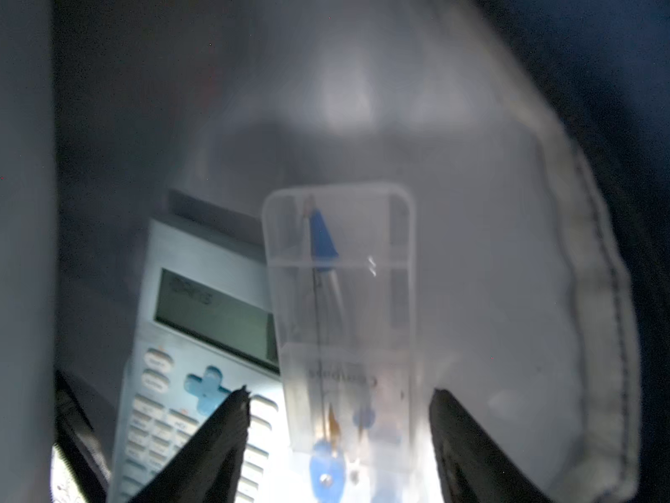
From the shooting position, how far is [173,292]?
0.137m

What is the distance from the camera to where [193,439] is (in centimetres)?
7.1

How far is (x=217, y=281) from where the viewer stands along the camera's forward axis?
13.0 cm

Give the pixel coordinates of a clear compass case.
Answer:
(341, 282)

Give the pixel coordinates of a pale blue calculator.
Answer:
(198, 348)

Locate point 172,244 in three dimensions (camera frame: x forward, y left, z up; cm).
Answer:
(13.3, 7.5, 0.3)

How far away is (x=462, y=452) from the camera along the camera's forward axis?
0.244 ft

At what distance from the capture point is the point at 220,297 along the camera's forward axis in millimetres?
130

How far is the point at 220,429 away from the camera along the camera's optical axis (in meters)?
0.075

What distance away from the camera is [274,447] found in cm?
13.3

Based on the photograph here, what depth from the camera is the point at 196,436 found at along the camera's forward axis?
7.2 cm
